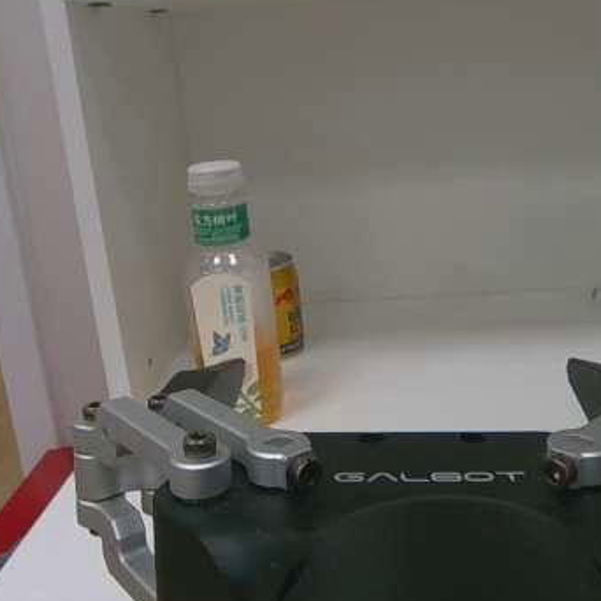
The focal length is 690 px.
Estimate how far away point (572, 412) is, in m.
0.53
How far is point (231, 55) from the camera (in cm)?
71.8
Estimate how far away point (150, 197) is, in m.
0.63
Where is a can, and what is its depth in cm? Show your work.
Pixel: (285, 275)
Edges: (281, 252), (293, 352)
Apparent span = √((293 − 281)² + (352 − 252)²) = 101 px
Actual span ≈ 9.4 cm
Depth = focal length × actual span ÷ apparent span = 690 × 9.4 ÷ 101 = 64.2 cm
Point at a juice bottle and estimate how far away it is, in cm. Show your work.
Pixel: (231, 282)
Edges: (188, 298), (270, 288)
Apparent span = √((270 − 188)² + (298 − 288)²) = 83 px
Actual span ≈ 6.0 cm
Depth = focal length × actual span ÷ apparent span = 690 × 6.0 ÷ 83 = 49.9 cm
